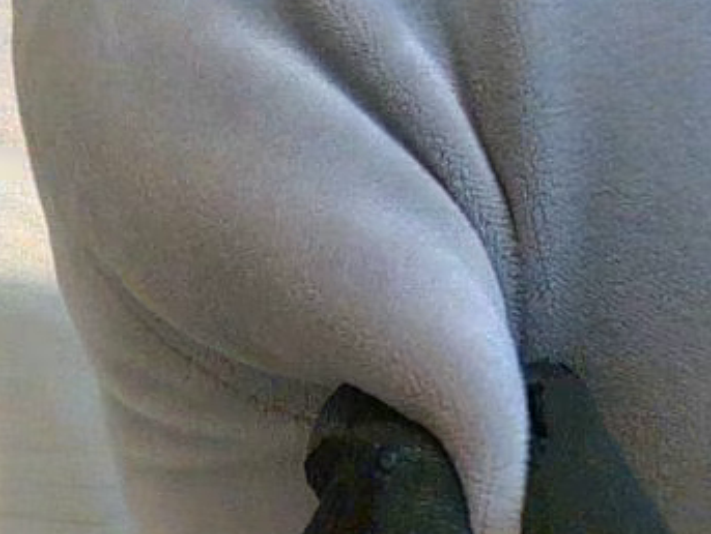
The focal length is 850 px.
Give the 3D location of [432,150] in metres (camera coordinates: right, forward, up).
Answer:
(0.009, 0.095, 0.013)

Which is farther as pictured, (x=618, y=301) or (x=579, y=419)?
(x=618, y=301)

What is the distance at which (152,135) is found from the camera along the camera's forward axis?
9.9 centimetres

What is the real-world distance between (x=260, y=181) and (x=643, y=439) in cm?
5.1

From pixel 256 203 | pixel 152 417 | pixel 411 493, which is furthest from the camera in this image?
pixel 152 417

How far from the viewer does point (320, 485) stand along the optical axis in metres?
0.073

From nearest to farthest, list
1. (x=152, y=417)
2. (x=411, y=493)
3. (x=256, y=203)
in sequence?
(x=411, y=493)
(x=256, y=203)
(x=152, y=417)

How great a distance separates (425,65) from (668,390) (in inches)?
1.81

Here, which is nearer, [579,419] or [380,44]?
[579,419]

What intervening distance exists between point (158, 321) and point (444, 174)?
4.3cm

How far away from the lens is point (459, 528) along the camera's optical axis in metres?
0.065

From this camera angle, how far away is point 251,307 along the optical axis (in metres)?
0.089

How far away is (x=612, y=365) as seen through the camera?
94 mm

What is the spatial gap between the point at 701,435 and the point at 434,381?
0.037 m

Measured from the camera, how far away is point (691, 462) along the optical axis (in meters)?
0.090

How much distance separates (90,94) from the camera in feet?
0.350

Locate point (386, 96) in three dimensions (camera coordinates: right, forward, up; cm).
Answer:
(0.4, 9.7, 1.9)

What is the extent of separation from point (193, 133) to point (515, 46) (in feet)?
0.125

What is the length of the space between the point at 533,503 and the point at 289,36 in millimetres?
61

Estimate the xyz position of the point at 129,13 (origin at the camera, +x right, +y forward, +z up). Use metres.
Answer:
(-0.027, 0.107, 0.031)

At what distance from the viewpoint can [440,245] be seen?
0.280 feet

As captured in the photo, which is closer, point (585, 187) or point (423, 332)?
point (423, 332)

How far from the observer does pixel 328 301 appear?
3.25 inches
